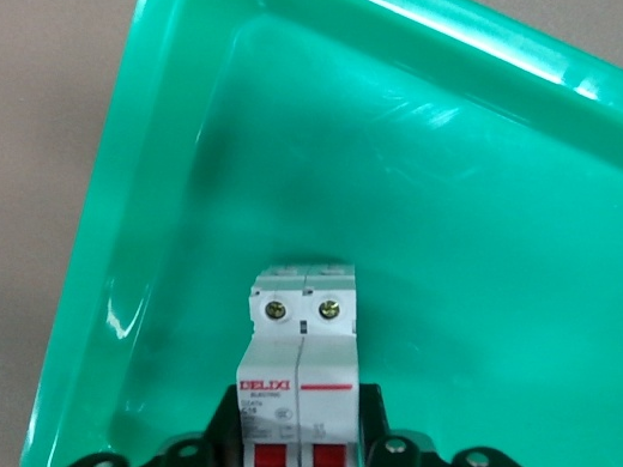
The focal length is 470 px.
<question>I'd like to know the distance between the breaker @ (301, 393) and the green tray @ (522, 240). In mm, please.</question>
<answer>Approximately 108 mm.</answer>
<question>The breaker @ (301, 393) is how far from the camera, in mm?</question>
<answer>Approximately 136 mm.</answer>
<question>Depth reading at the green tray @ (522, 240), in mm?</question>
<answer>Approximately 181 mm.</answer>
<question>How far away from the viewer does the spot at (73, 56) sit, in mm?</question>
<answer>Approximately 181 mm.</answer>
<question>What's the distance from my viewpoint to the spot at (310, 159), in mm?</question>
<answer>Approximately 182 mm.</answer>
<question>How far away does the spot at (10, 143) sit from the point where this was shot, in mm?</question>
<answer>Approximately 193 mm.</answer>
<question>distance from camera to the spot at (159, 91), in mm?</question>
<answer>Approximately 156 mm.</answer>
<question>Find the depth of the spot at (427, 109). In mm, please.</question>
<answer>Approximately 173 mm.</answer>
